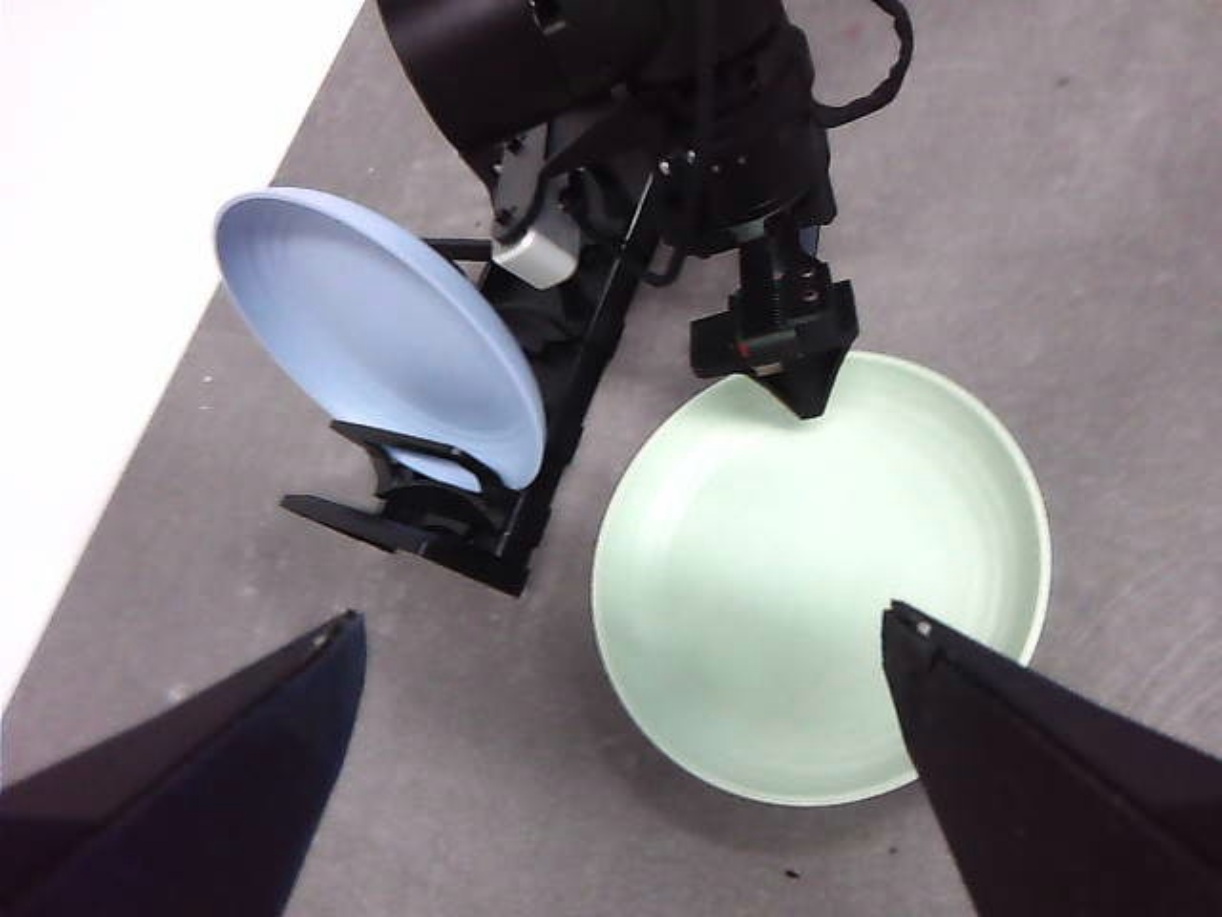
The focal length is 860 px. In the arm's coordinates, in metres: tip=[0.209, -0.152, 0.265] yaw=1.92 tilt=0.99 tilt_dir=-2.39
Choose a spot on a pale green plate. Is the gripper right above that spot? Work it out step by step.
Pale green plate: pixel (821, 575)
Going straight down, the gripper lands at: (986, 825)
Error right in the picture ≈ -0.045 m
Error up in the picture ≈ 0.104 m
Picture right, in the arm's axes = (cos(yaw), sin(yaw)) = (cos(1.92), sin(1.92)) = (-0.342, 0.940)
Picture up, in the arm's axes = (-sin(yaw), cos(yaw)) = (-0.940, -0.342)
Move = error right · picture right + error up · picture up = -0.045 · (-0.342, 0.940) + 0.104 · (-0.940, -0.342) = (-0.082, -0.078) m
New position = tip + move = (0.209, -0.152) + (-0.082, -0.078) = (0.127, -0.230) m
Distance to move = √((-0.082)² + (-0.078)²) = 0.113 m
Lined up (within 0.02 m)? 0.113 ≥ 0.02, so no
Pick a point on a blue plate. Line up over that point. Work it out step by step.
Blue plate: pixel (365, 335)
Going straight down, the gripper lands at: (986, 825)
Error right in the picture ≈ -0.244 m
Error up in the picture ≈ 0.251 m
Picture right, in the arm's axes = (cos(yaw), sin(yaw)) = (cos(1.92), sin(1.92)) = (-0.342, 0.940)
Picture up, in the arm's axes = (-sin(yaw), cos(yaw)) = (-0.940, -0.342)
Move = error right · picture right + error up · picture up = -0.244 · (-0.342, 0.940) + 0.251 · (-0.940, -0.342) = (-0.152, -0.315) m
New position = tip + move = (0.209, -0.152) + (-0.152, -0.315) = (0.057, -0.467) m
Distance to move = √((-0.152)² + (-0.315)²) = 0.350 m
Lined up to begin with (within 0.02 m)? 0.350 ≥ 0.02, so no
